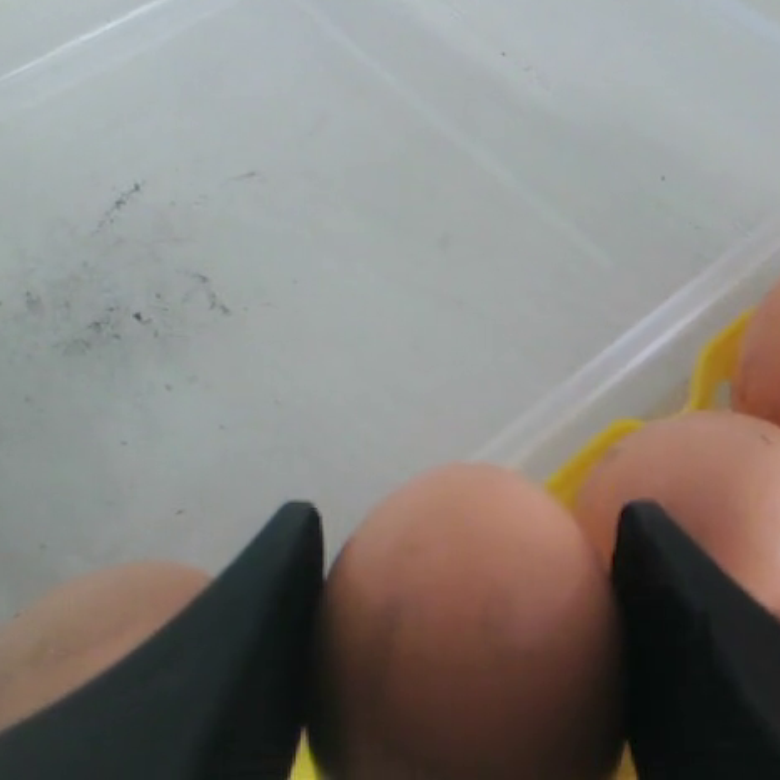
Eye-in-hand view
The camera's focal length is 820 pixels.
[INFO] range to the brown egg at pixel (461, 647): 9 cm
